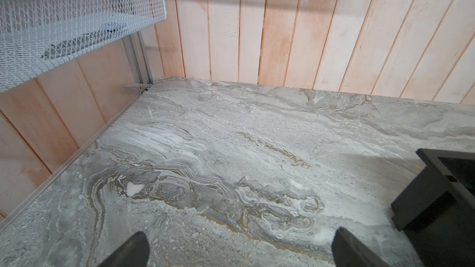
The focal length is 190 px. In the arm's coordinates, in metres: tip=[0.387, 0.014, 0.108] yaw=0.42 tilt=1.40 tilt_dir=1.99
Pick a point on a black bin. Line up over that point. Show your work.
Black bin: at (444, 208)
Going straight down, the gripper lands: below the picture
Error right in the picture ≈ 0.178 m
Error up in the picture ≈ 0.046 m
Picture right, in the arm's axes = (cos(yaw), sin(yaw)) = (cos(0.42), sin(0.42)) = (0.913, 0.408)
Picture up, in the arm's axes = (-sin(yaw), cos(yaw)) = (-0.408, 0.913)
Move = error right * picture right + error up * picture up = 0.178 * (0.913, 0.408) + 0.046 * (-0.408, 0.913) = (0.144, 0.115) m
New position = tip + move = (0.387, 0.014) + (0.144, 0.115) = (0.531, 0.129) m
Distance to move = sqrt(0.144^2 + 0.115^2) = 0.184 m
Lined up to begin with (within 0.02 m)? 0.184 >= 0.02, so no
